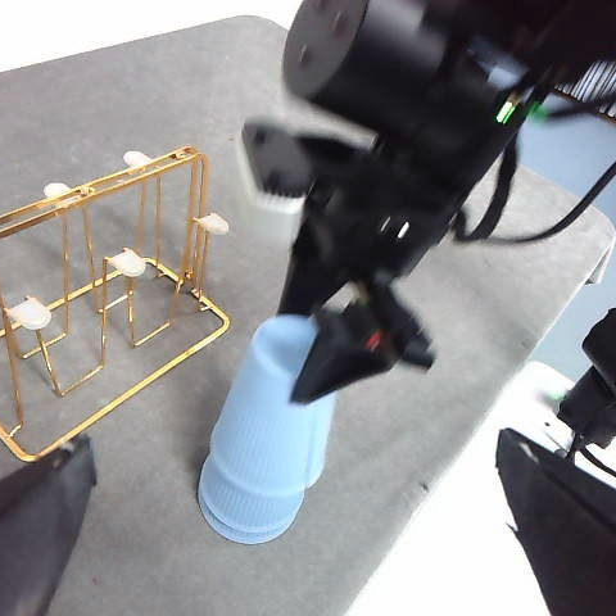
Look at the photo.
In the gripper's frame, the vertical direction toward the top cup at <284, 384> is down.
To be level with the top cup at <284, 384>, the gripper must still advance 20 cm.
